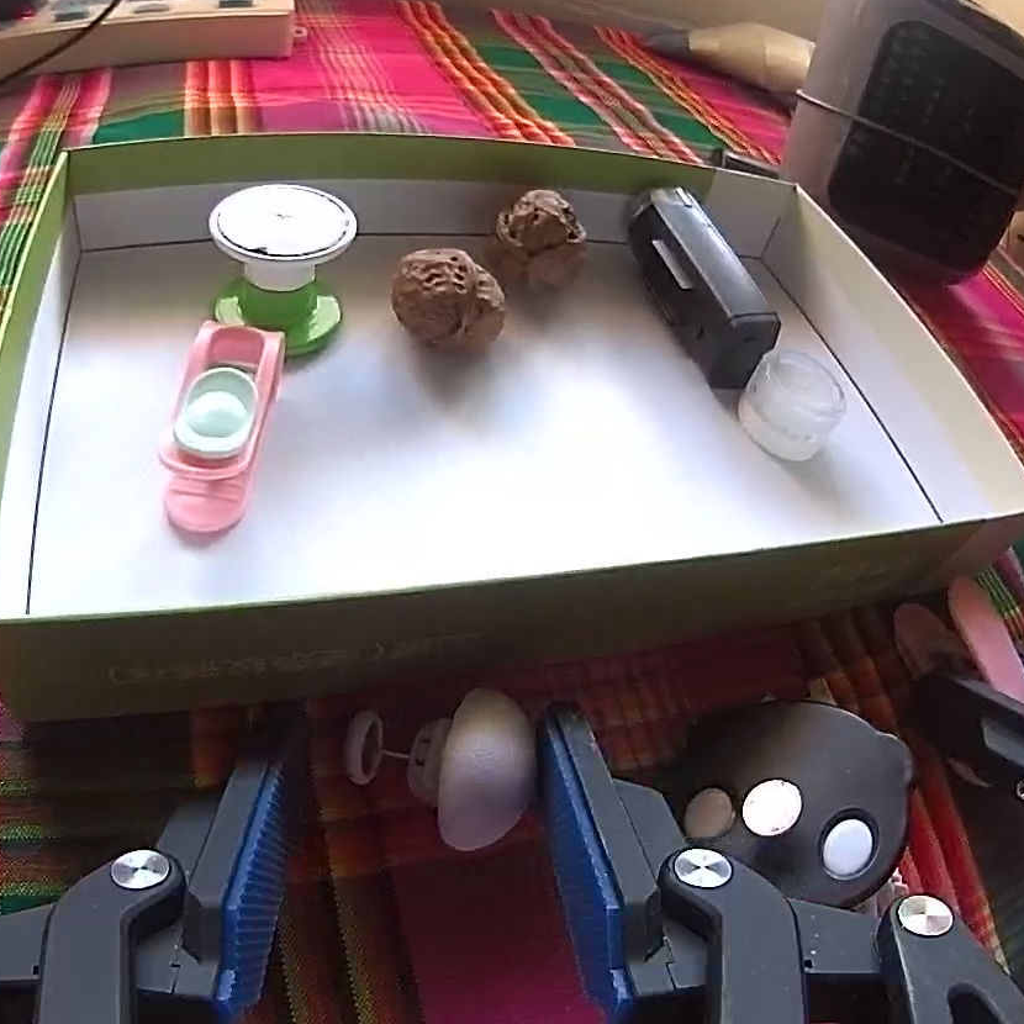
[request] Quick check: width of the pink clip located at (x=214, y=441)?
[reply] 1.8 cm
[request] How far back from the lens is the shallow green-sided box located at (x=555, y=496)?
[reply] 16.8 cm
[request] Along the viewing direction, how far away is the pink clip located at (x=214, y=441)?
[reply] 13.3 cm
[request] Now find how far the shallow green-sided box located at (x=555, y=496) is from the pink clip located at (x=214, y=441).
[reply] 7.6 cm
